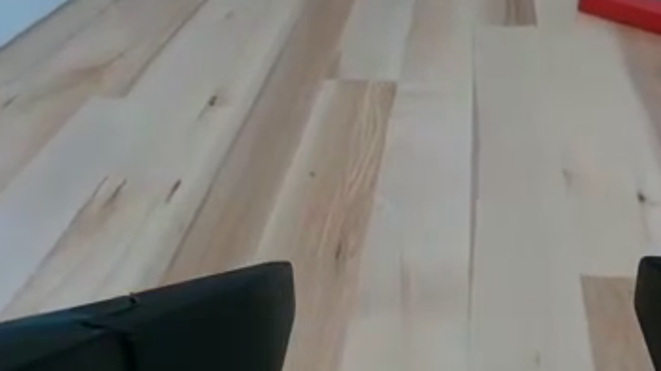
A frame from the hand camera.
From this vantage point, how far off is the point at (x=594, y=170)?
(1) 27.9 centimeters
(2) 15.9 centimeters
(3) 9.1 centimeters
1

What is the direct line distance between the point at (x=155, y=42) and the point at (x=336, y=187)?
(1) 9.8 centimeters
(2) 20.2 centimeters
2

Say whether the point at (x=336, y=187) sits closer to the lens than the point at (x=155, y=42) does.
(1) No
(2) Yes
2

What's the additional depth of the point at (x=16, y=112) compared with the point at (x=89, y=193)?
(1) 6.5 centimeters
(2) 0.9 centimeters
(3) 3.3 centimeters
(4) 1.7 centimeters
1

